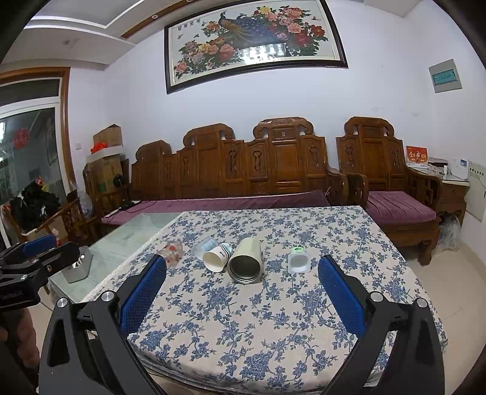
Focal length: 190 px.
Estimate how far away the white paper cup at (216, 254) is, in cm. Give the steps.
Real size ≈ 6.7 cm
Edges: (213, 247), (224, 268)
Apparent size = √((224 − 213)² + (268 − 247)²) = 24 px
Depth = focal length × real size / apparent size = 190 × 6.7 / 24 = 53.0 cm
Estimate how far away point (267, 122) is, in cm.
151.0
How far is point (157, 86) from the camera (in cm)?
164.2
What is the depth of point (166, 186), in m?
1.876
